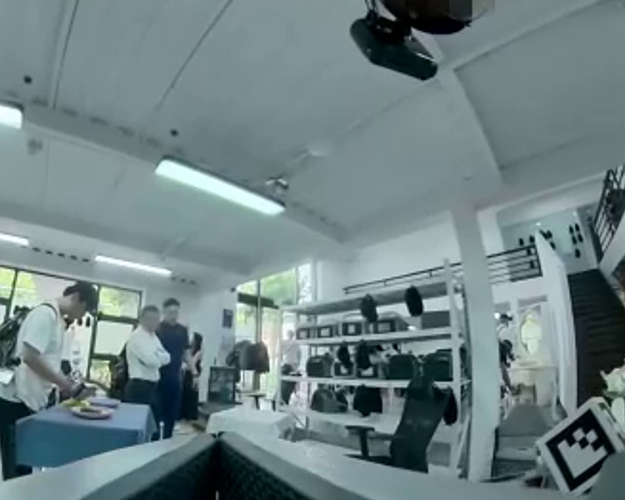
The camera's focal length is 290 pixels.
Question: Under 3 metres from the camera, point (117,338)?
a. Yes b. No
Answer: b

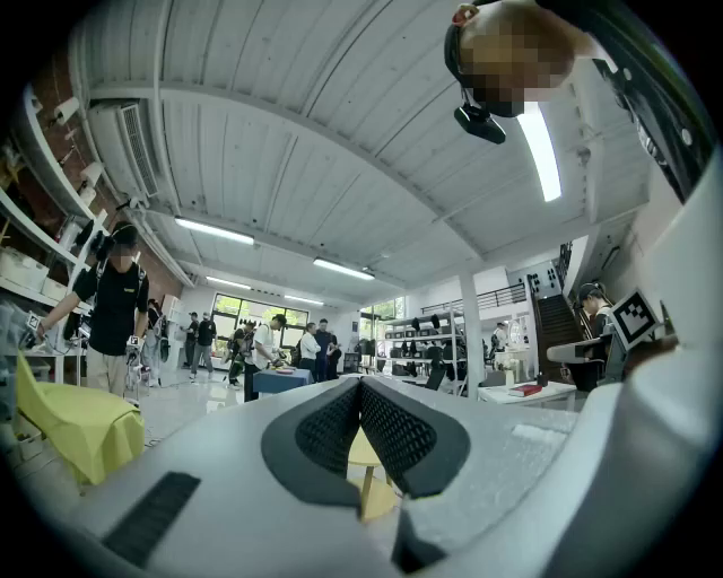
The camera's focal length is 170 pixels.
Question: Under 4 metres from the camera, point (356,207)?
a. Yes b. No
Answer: a

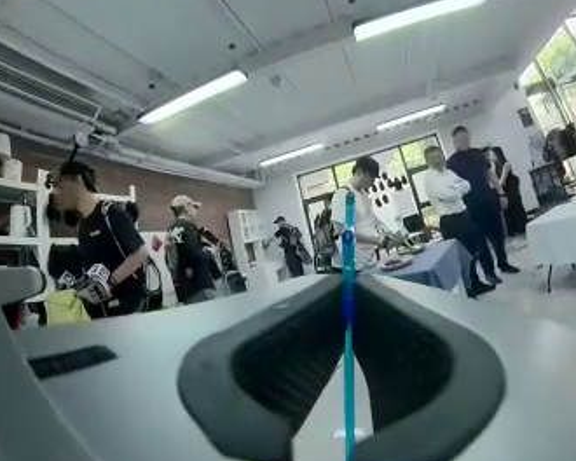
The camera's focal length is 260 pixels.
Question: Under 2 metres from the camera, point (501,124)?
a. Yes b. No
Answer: b

